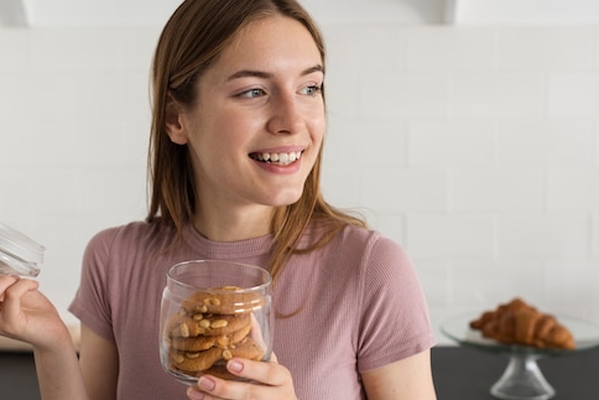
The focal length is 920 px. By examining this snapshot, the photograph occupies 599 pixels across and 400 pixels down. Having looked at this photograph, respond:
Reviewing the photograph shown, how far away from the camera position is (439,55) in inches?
82.0

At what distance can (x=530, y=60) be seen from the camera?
2081mm

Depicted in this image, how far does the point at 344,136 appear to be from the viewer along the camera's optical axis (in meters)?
2.11

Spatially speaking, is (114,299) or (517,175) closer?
(114,299)

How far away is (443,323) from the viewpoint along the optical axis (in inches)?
80.0

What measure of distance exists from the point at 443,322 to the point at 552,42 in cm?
69

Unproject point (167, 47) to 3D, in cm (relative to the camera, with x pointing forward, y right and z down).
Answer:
(121, -17, -20)

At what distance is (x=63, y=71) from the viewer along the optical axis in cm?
211

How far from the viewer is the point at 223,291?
913mm

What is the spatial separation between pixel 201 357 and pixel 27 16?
4.61 ft

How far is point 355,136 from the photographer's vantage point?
211 cm

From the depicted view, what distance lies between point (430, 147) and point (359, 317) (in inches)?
39.2

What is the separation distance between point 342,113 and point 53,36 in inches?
26.9

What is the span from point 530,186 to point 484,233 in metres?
0.15

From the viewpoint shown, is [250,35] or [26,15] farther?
[26,15]

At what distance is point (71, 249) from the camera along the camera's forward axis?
216 cm

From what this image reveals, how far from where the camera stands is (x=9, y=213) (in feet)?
7.05

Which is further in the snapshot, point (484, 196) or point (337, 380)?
point (484, 196)

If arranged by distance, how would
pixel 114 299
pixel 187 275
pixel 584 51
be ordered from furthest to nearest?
pixel 584 51
pixel 114 299
pixel 187 275

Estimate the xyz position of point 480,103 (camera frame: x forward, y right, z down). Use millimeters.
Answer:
(2096, 416, -222)

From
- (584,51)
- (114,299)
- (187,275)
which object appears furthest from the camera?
(584,51)

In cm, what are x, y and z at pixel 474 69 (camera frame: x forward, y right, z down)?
(209, 40, -30)

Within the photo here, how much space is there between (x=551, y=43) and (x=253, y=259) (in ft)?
3.69
